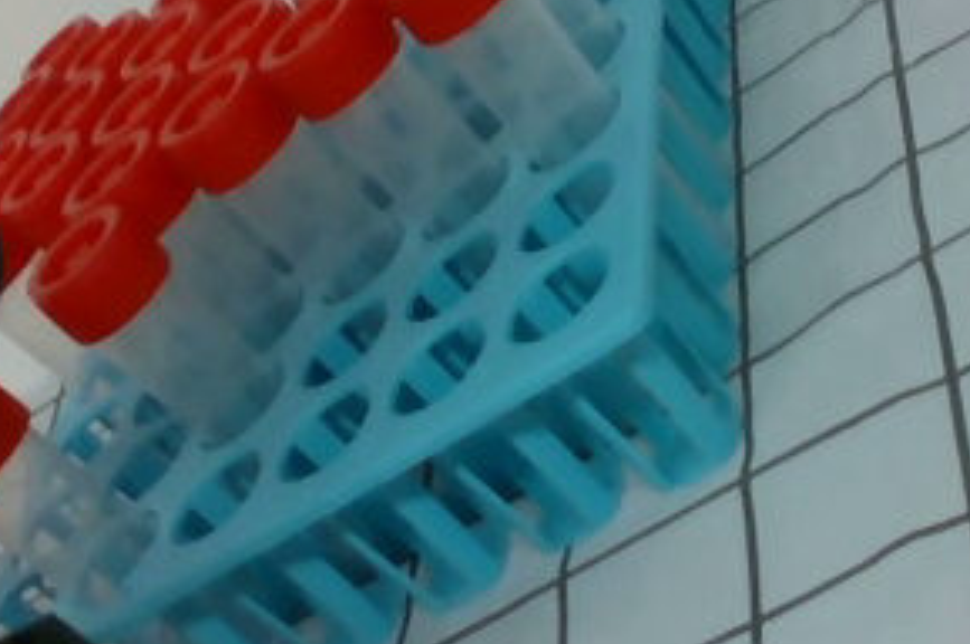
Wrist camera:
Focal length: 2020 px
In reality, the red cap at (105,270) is 25 millimetres wide.
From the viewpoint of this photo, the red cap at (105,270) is 406 millimetres away.
